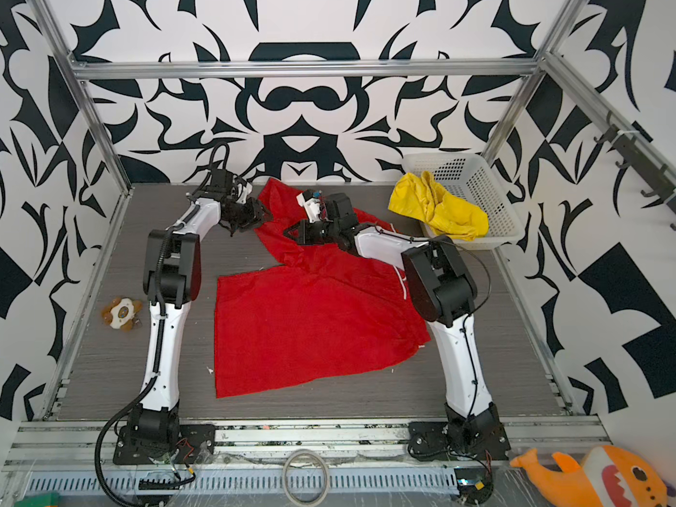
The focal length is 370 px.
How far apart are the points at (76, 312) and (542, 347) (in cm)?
123.5
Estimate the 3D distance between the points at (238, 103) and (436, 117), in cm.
59.2
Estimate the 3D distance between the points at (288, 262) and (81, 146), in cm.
67.4
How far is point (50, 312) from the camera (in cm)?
90.2
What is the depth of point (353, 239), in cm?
80.6
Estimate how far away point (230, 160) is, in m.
1.219
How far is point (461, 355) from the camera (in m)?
0.632
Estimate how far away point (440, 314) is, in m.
0.604
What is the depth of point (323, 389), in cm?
82.8
